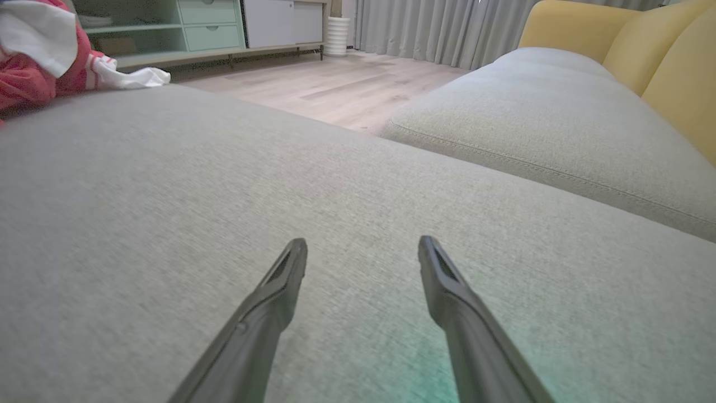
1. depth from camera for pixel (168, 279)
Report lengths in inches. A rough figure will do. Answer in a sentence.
Pixel (168, 279) sits about 5 in away.
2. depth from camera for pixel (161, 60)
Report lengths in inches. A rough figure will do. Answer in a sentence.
Pixel (161, 60) sits about 64 in away.
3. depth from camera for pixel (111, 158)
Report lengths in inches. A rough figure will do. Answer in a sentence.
Pixel (111, 158) sits about 8 in away.
